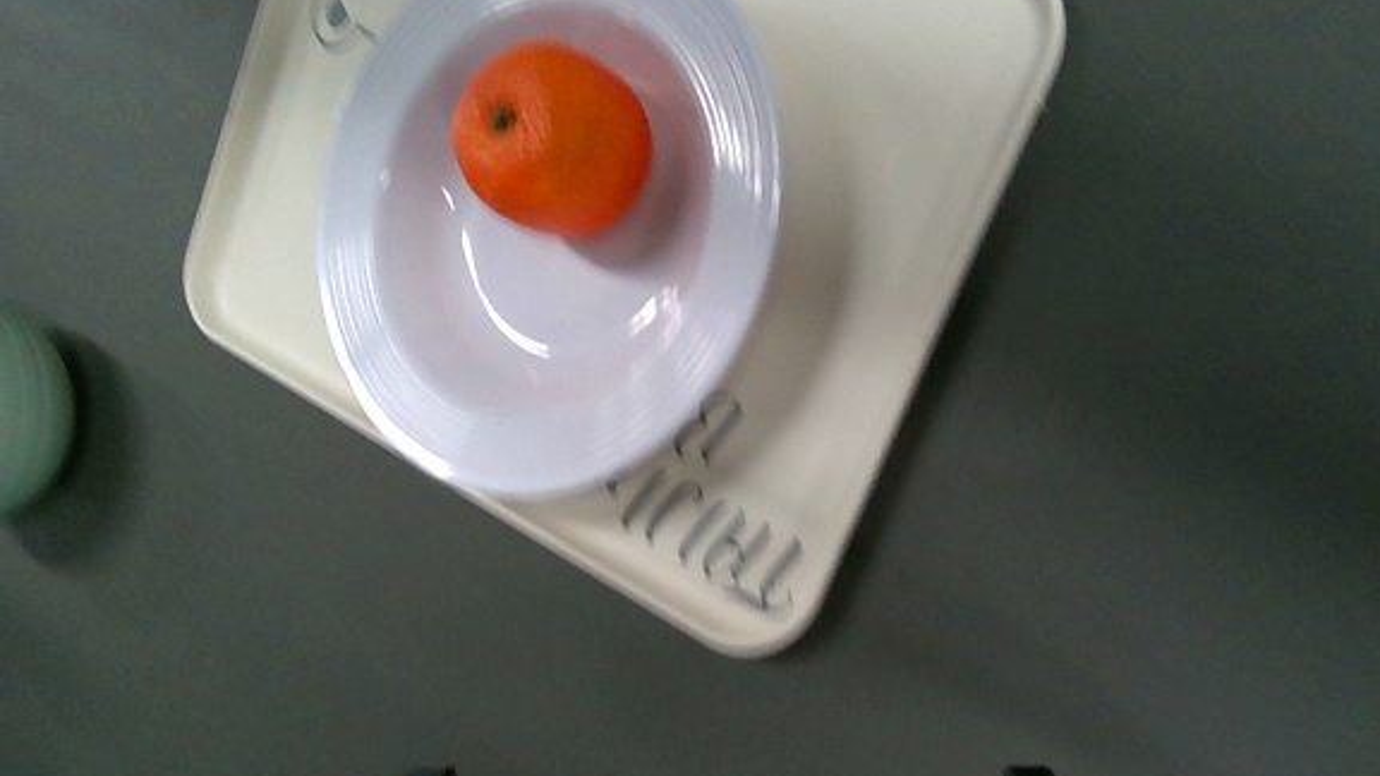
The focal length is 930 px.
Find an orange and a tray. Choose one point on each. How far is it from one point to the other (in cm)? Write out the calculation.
Orange: pixel (554, 135), depth ~ 32.2 cm
Tray: pixel (911, 159), depth ~ 33.0 cm
Gap in the image plane ~ 12.6 cm
Depth gap = 33.0 - 32.2 = 0.8 cm
Distance = sqrt(gap in the image plane**2 + depth gap**2) = sqrt(12.6**2 + 0.8**2) = 12.6 cm
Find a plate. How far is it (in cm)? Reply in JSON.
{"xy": [384, 350], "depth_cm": 41.0}
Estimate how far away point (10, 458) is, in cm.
47.4
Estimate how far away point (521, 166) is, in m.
0.325
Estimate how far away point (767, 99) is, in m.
0.312
